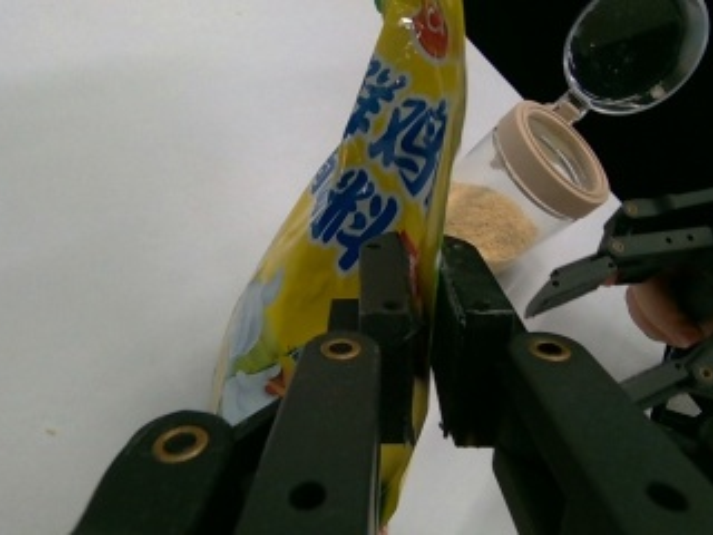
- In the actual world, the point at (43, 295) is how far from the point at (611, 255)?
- Roughly 24.1 cm
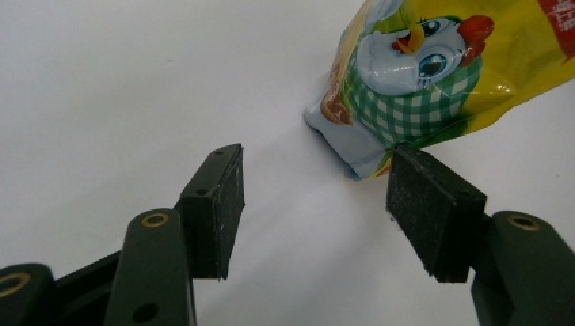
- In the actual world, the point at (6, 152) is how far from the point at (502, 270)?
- Roughly 19.7 cm
